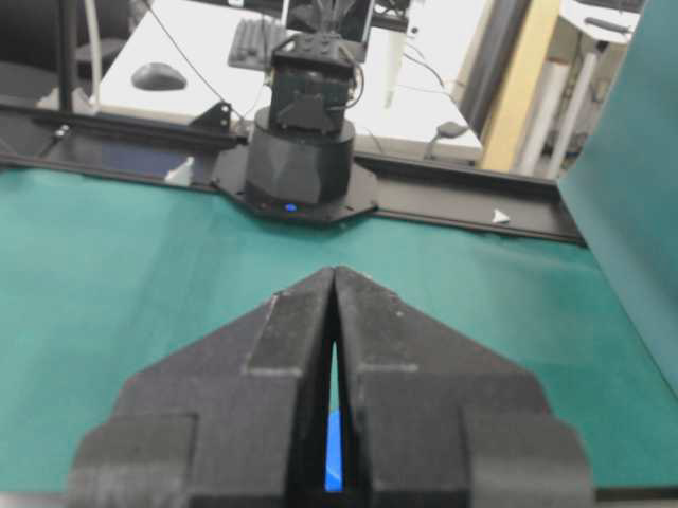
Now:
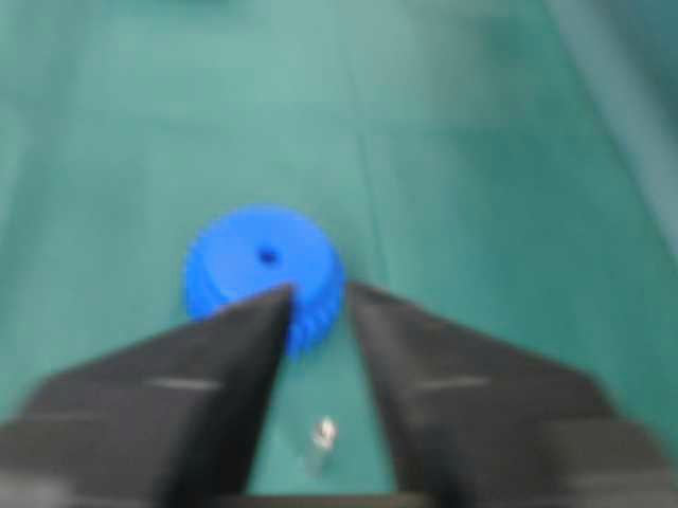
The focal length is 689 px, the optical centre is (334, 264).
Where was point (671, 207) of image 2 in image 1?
out of view
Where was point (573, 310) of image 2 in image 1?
out of view
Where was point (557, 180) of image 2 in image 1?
[629, 419]
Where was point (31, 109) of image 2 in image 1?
[180, 316]
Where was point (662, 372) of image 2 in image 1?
out of view
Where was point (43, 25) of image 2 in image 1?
[195, 257]
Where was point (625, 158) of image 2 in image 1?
out of view
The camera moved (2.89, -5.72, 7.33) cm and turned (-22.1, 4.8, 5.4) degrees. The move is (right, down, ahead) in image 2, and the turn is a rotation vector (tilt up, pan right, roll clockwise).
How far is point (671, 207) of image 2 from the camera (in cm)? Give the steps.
Same point in image 1: out of view, so can't triangulate
Depth ≈ 52.9 cm
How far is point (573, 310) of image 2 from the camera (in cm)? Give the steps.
Same point in image 1: out of view, so can't triangulate
Depth ≈ 45.5 cm
